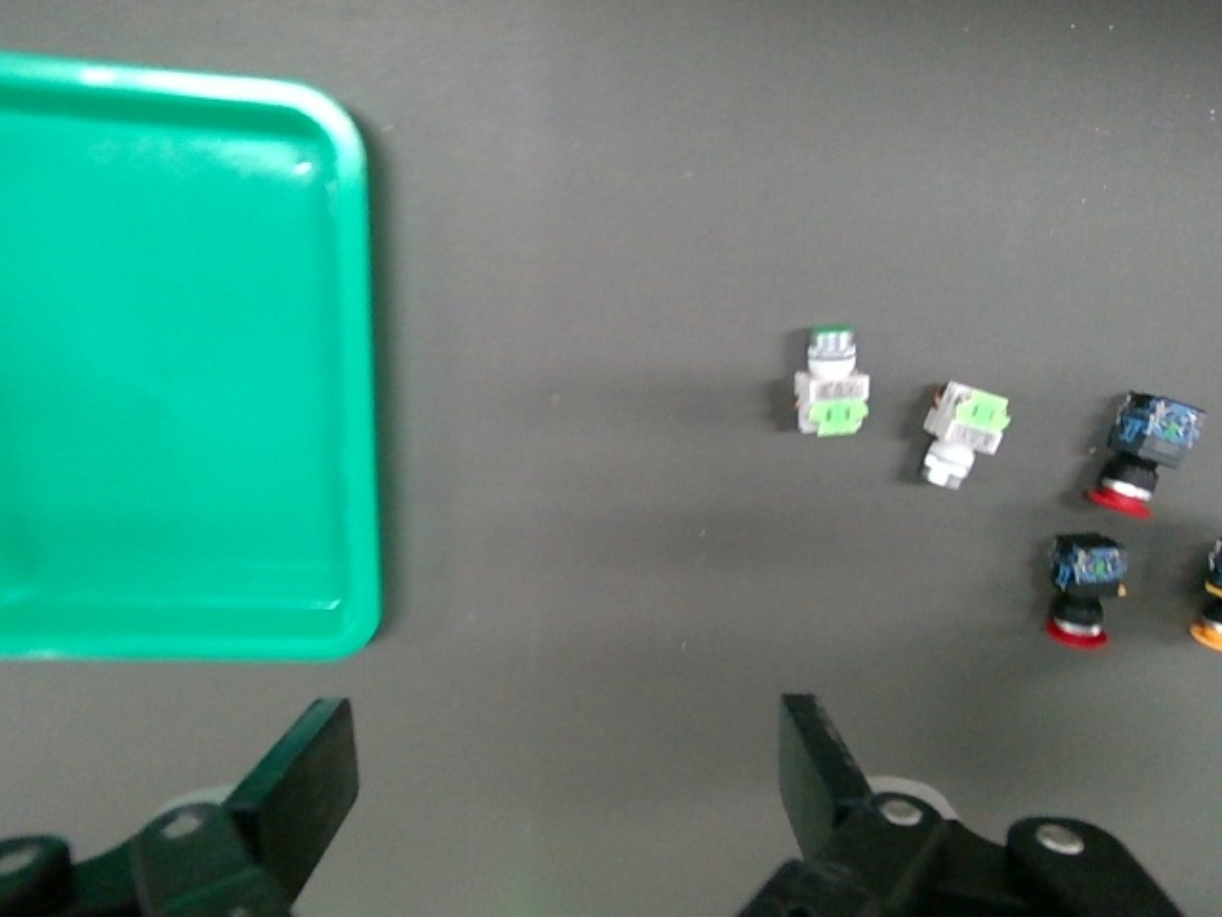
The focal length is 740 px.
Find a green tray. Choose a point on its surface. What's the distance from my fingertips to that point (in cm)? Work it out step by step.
Where the fingertips would meet: at (570, 746), depth ≈ 16.4 cm
Green tray: at (188, 478), depth ≈ 44.8 cm
Forward = object depth − fingertip depth = 44.8 − 16.4 = 28.4 cm
Right of the fingertips ≈ -25.1 cm
Down from the fingertips ≈ -5.5 cm
Distance = √(forward² + right² + down²) = √(28.4² + (-25.1)² + (-5.5)²) = 38.3 cm
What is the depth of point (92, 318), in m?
0.41
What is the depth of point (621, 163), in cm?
41.4
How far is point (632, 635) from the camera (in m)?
0.51
